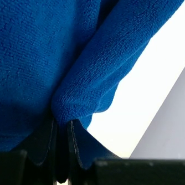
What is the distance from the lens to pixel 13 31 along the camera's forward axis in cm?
8.4

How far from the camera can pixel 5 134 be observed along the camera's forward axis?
0.113 metres

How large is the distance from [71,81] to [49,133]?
0.117 feet

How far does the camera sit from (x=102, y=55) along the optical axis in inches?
4.81

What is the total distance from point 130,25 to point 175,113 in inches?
19.12

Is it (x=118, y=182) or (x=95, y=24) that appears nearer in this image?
(x=118, y=182)

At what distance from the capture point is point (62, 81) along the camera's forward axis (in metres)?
0.128

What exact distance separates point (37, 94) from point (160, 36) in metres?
0.238

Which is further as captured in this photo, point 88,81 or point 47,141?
point 88,81

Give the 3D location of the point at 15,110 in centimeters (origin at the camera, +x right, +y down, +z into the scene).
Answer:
(-4.0, 0.9, 10.8)

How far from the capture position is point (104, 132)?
0.976 feet

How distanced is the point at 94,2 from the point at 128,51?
0.106 feet

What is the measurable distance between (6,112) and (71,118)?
3.6 centimetres

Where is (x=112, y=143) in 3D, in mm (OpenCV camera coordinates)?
(30, 79, 348)

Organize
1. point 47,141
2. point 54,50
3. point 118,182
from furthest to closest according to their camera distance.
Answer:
point 54,50, point 47,141, point 118,182

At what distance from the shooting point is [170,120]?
56.2cm

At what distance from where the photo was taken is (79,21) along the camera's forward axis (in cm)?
12.1

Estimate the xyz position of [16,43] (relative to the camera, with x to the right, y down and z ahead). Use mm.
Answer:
(-32, -20, 87)

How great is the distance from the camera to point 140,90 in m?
0.341

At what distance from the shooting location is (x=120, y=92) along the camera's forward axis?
0.276 meters

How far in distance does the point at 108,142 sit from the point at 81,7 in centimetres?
24.8

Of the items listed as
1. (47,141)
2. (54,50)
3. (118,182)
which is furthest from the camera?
(54,50)

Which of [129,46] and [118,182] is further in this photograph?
[129,46]
